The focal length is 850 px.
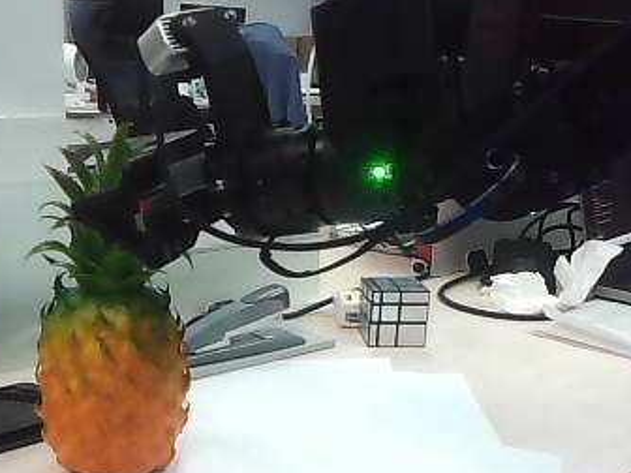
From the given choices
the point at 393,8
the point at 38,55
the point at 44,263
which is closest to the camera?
the point at 393,8

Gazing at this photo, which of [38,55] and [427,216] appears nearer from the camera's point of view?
[427,216]

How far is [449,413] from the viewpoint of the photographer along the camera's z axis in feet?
2.216

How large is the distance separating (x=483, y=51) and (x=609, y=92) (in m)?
0.844

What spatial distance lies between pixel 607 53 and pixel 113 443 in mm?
350

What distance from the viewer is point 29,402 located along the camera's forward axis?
2.125 ft

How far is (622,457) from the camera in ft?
2.013

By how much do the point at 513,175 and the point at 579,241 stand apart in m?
0.837

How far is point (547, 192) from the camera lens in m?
0.399

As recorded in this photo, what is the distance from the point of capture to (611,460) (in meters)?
0.609

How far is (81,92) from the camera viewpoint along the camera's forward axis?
2.601 meters

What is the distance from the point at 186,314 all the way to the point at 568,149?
52.7 cm

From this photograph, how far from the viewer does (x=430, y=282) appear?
108.8cm

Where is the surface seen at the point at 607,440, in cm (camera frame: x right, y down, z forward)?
(21.7, 15.2, 64.2)

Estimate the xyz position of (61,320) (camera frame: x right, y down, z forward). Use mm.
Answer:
(-155, 51, 508)

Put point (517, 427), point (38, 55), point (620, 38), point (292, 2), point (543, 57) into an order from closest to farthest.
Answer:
1. point (620, 38)
2. point (517, 427)
3. point (38, 55)
4. point (543, 57)
5. point (292, 2)

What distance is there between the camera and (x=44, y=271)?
2.442 feet

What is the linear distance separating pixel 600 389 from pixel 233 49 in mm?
454

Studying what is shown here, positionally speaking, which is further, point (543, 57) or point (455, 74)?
point (543, 57)

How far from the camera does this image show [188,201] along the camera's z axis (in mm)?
455

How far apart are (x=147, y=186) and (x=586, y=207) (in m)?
0.671

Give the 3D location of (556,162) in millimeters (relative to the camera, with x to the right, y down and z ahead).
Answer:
(107, -32, 395)

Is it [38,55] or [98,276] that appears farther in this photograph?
[38,55]
